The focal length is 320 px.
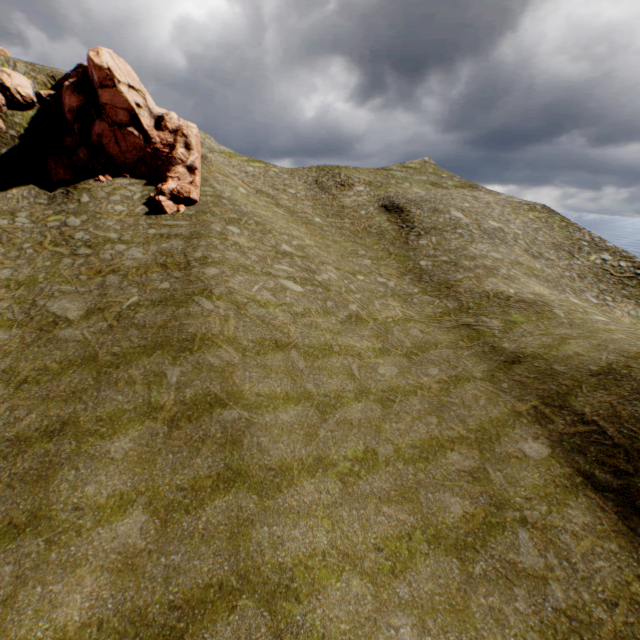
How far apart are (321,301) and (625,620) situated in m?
17.3

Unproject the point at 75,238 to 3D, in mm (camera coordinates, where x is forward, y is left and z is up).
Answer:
(19781, 15114, 5038)

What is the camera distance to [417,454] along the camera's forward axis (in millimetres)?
13078

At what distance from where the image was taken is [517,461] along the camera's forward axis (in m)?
12.8

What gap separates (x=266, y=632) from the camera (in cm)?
824

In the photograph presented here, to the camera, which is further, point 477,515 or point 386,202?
point 386,202

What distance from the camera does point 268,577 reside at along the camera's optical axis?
29.6 ft

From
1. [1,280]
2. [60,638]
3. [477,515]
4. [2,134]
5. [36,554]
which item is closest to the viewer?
[60,638]

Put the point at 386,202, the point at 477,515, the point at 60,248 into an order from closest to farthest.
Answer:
the point at 477,515
the point at 60,248
the point at 386,202

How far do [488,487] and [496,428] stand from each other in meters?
2.86

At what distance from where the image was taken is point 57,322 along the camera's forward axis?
1550 centimetres

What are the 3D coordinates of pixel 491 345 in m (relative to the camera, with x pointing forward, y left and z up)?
(18.97, -10.17, -1.51)

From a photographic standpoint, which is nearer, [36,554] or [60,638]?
[60,638]

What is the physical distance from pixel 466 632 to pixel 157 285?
18.8 metres

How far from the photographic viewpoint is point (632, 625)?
29.3ft

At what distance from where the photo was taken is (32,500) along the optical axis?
10.1 m

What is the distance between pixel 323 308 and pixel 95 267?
44.0ft

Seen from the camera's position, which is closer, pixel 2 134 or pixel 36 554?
pixel 36 554

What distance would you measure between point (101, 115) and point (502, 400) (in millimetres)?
32627

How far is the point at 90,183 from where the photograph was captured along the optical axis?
23719 millimetres

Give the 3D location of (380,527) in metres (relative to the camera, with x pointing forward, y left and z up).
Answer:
(10.75, -2.03, -6.97)

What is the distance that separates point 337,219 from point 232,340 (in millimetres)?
23752

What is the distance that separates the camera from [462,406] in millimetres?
15109
